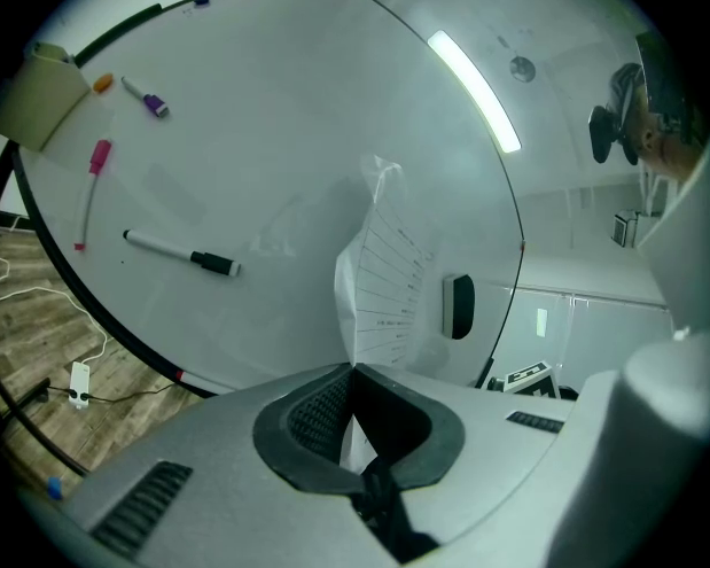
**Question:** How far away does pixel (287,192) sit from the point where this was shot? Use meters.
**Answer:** 0.154 m or so.

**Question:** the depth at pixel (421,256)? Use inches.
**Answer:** I'd estimate 9.8 in.

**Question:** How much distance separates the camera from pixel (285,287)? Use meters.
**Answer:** 0.164 m.

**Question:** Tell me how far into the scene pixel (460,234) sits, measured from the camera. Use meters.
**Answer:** Estimated at 0.304 m.

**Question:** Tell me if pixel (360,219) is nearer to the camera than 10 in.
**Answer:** Yes.

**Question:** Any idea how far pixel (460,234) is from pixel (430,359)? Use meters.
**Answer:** Straight line: 0.249 m.

